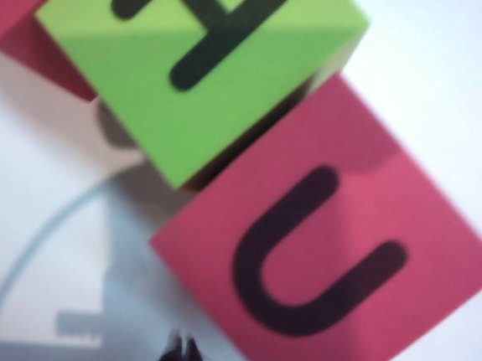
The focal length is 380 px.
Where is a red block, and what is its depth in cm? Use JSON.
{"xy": [323, 250], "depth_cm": 7.5}
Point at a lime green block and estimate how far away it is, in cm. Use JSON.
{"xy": [128, 56], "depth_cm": 7.9}
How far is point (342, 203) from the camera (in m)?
0.074
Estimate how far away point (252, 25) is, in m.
0.076
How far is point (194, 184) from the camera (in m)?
0.089
